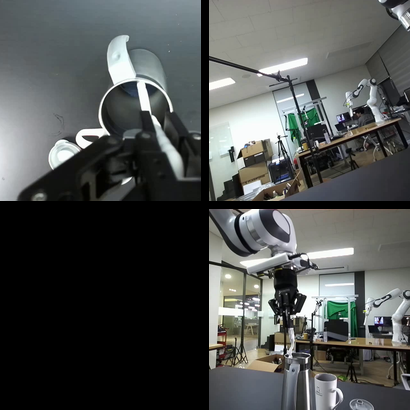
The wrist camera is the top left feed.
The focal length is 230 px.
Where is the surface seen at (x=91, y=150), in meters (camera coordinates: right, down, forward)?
(-0.004, 0.024, 0.112)

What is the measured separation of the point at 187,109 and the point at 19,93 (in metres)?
0.368

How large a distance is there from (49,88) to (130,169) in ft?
1.386

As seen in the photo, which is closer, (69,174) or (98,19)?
(69,174)

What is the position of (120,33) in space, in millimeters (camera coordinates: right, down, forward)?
(38, -131, 457)

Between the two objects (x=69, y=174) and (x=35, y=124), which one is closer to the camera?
(x=69, y=174)

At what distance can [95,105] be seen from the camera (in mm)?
516

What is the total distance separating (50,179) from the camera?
93mm

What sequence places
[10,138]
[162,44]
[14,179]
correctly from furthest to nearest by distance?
[14,179]
[10,138]
[162,44]

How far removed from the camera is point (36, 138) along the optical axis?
22.43 inches

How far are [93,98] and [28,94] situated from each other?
0.146m

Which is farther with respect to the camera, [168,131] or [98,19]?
[98,19]

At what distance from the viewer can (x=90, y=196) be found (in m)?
0.102

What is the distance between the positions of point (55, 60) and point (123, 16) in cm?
16.5

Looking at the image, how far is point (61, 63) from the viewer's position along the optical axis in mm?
497

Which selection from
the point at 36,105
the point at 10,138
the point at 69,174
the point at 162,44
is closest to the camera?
the point at 69,174

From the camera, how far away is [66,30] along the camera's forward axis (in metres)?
0.474

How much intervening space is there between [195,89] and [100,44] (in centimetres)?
21.3

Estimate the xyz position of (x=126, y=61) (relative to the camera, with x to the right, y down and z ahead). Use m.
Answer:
(0.029, -0.043, 0.255)

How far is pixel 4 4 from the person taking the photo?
18.83 inches

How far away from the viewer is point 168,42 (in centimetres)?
44.7

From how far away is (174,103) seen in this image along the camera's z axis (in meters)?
0.484

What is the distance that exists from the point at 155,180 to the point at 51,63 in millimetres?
448
